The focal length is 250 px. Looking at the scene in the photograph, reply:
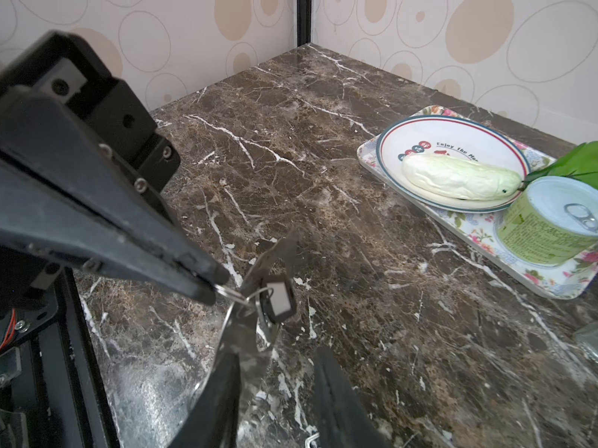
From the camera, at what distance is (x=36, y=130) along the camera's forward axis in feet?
0.231

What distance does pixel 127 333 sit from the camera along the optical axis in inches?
10.36

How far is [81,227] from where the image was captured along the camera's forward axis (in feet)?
0.217

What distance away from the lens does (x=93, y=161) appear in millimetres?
72

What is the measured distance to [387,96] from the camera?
1.769 feet

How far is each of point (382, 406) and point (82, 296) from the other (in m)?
0.351

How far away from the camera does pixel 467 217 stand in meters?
0.351

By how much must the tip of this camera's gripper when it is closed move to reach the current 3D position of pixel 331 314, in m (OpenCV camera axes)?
(0.043, 0.043, 0.184)

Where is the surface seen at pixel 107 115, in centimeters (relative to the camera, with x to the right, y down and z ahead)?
(-8.6, -4.6, 10.5)

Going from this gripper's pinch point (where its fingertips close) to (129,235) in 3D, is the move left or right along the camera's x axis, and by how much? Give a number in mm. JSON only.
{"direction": "left", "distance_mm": 41}

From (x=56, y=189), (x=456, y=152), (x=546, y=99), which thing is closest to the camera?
(x=56, y=189)

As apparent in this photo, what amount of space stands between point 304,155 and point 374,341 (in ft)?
0.945

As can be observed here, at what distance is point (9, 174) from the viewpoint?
6.5 cm

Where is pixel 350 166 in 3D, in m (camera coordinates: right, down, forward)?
(0.081, -0.088, 0.415)

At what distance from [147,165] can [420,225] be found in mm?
328

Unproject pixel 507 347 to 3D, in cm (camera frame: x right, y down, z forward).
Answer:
(20.1, 11.2, 26.4)

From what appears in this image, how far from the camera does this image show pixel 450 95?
0.569 meters

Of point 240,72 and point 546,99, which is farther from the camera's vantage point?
point 240,72

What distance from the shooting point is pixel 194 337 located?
26.3 cm

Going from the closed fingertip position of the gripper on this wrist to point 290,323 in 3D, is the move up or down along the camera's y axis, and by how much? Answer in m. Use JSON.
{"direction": "down", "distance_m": 0.051}

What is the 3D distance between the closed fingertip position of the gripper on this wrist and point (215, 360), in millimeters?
41

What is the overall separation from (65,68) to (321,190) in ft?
1.047

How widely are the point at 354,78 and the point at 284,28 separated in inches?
11.84

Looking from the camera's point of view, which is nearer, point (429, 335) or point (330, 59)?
point (429, 335)

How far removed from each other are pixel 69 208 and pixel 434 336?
0.306 meters

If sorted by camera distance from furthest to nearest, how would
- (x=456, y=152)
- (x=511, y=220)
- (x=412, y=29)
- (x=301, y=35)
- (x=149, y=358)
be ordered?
1. (x=301, y=35)
2. (x=412, y=29)
3. (x=456, y=152)
4. (x=511, y=220)
5. (x=149, y=358)

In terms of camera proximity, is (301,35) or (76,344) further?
(301,35)
